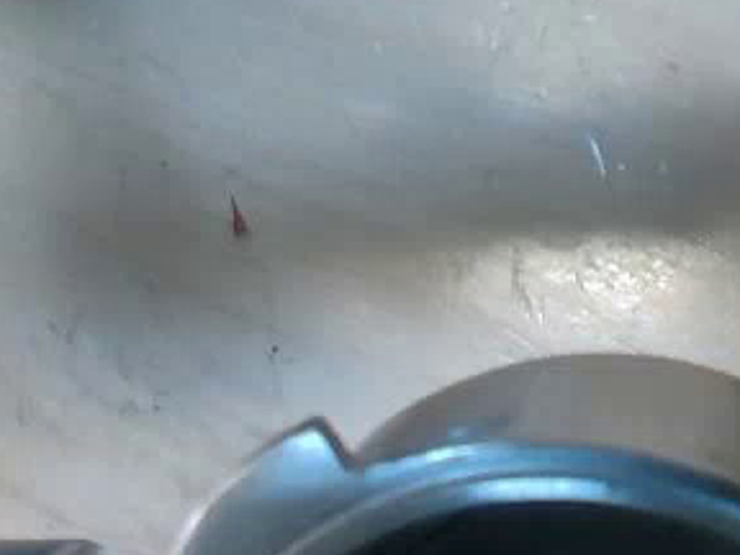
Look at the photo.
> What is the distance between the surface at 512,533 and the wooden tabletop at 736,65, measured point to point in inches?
4.4 inches.
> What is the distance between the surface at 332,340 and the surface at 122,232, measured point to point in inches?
1.6 inches.
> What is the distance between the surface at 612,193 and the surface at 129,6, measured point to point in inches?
3.2 inches.
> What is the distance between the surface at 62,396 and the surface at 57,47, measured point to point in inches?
2.4 inches.
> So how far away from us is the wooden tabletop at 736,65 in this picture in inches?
8.4 inches.
